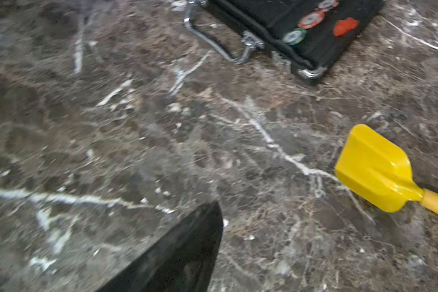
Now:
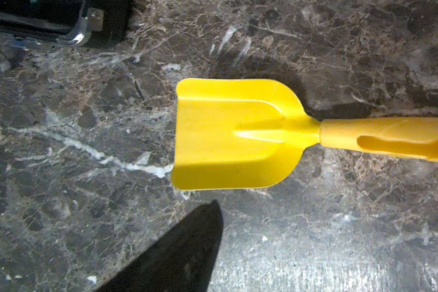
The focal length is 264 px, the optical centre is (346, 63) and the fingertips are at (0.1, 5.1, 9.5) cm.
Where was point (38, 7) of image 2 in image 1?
[293, 48]
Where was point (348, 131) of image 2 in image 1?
out of view
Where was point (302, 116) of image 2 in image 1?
[408, 180]
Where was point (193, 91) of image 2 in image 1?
[361, 134]
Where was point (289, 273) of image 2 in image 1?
[372, 284]
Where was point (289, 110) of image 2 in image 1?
[401, 173]
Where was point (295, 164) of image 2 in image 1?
[399, 207]
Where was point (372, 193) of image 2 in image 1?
out of view
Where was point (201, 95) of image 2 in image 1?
[364, 138]
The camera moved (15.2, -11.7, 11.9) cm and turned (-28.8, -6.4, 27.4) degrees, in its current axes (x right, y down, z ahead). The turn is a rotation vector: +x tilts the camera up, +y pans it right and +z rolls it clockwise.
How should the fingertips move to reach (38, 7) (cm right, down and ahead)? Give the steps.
Match in image 1: (293, 48)
Lens distortion: small
Without the rotation = (293, 48) rotated by (28.8, 6.4, -27.4) degrees = (282, -70)
Parallax in x = 282 - 38 = 244 px
Pixels from centre = 282 - 346 = -64 px
Depth = (focal length * move right - pixels from centre * move ahead) / parallax = (264 * 15.2 - (-64) * 11.9) / 244 = (4012.8 - (-761.6)) / 244 = 4774.4 / 244 = 19.6 cm
Right of the camera ≈ -22.9 cm
Down from the camera ≈ -3.9 cm
Offset = (right, down, depth) - fingertips = (-22.9, -3.9, 19.6) - (0.1, 5.1, 9.5) = (-23.0, -9.0, 10.1) cm
Would the fingertips close on that exact spot? no
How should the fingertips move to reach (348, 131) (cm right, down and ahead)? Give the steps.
Match in image 1: out of view, so can't triangulate
Depth ≈ 17.1 cm
Right of the camera ≈ 0.1 cm
Down from the camera ≈ 4.1 cm
Offset = (right, down, depth) - fingertips = (0.1, 4.1, 17.1) - (0.1, 5.1, 9.5) = (0.0, -1.0, 7.6) cm
Would the fingertips close on that exact spot? no
